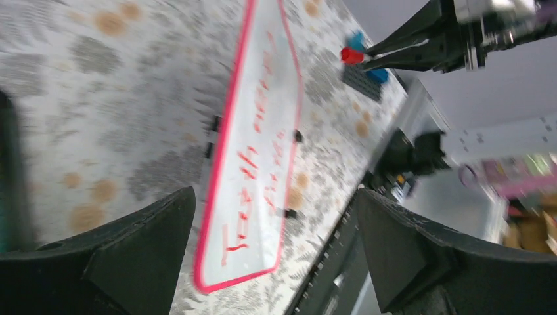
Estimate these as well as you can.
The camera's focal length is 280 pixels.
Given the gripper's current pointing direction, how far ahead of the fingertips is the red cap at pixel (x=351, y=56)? 7.9 in in the pointing direction.
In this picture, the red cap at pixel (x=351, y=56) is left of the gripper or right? It's right for the red cap at pixel (x=351, y=56).
